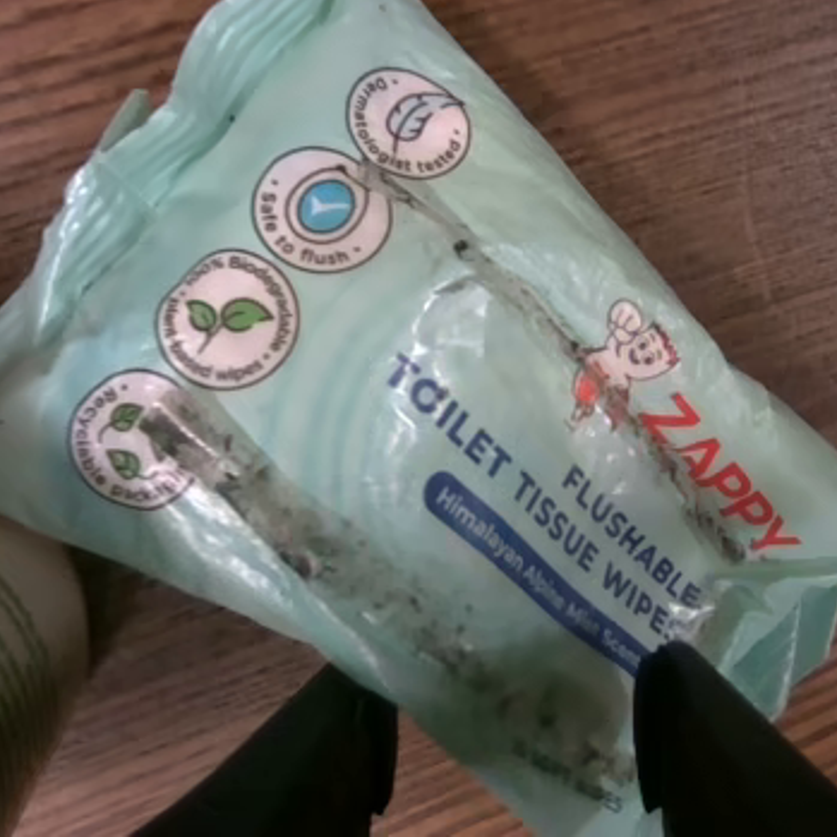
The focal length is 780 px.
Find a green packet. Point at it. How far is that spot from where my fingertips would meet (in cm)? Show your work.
Where the fingertips would meet: pixel (516, 682), depth ≈ 9.5 cm
Green packet: pixel (344, 384), depth ≈ 8.2 cm
Forward = object depth - fingertip depth = 8.2 - 9.5 = -1.3 cm
Right of the fingertips ≈ -1.8 cm
Down from the fingertips ≈ -3.6 cm
Distance = √(forward² + right² + down²) = √((-1.3)² + (-1.8)² + (-3.6)²) = 4.2 cm
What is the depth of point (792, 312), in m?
0.130
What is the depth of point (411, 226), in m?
0.083
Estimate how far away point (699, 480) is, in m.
0.097
